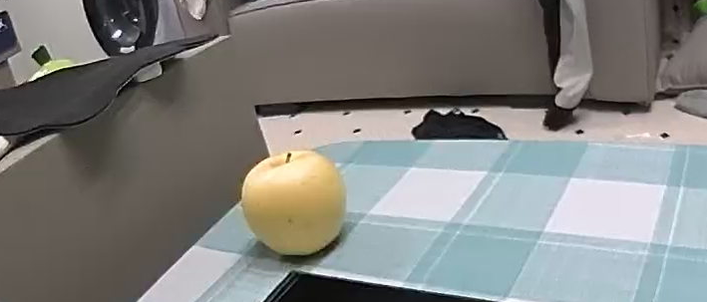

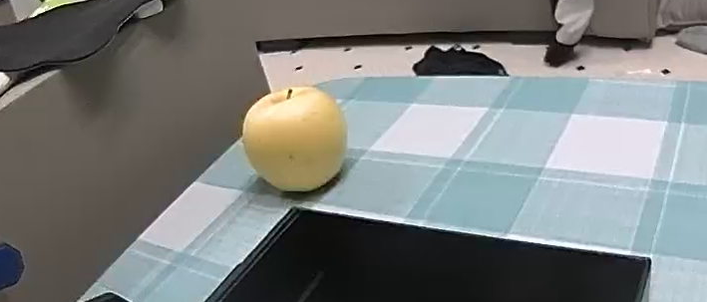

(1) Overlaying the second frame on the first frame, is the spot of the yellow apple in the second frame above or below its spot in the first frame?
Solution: Above.
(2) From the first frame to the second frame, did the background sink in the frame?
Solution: No.
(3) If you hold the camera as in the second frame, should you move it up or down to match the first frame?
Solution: Up.
